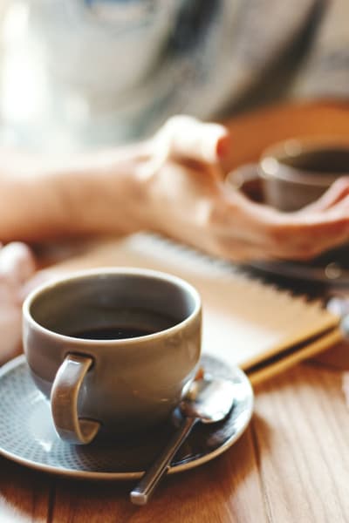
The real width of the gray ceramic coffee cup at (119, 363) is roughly 9 cm.
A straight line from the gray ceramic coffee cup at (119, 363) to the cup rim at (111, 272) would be 9 cm long.
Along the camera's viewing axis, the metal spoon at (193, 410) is 54 cm out.
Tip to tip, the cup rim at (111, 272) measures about 10 cm.
